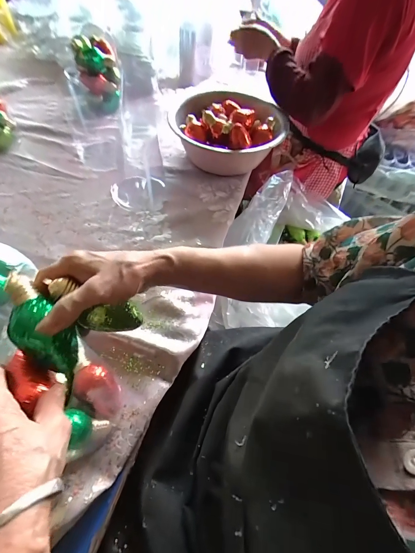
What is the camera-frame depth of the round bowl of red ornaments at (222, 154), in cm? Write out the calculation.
Opposite edges: (168, 125), (288, 126)
Physical size parallel to the image plane ≈ 29.8 cm
Size in the image = √((288 − 168)² + (126 − 125)²) = 120 px
Focal length ≈ 280 px
Depth = focal length × physical size ÷ size in the image = 280 × 29.8 ÷ 120 = 69.5 cm
